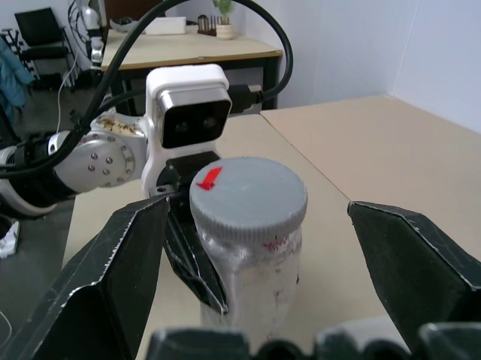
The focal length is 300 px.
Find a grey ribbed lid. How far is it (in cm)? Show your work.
Location: (256, 202)
Endpoints: (190, 200), (307, 200)
Span in pixels = 307 - 190 = 117 px
Actual span: about 4.4 cm
Distance = focal length * actual span / span in pixels = 300 * 4.4 / 117 = 11.3 cm
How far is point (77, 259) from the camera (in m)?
0.06
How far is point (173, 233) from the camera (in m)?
0.16
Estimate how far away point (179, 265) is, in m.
0.15
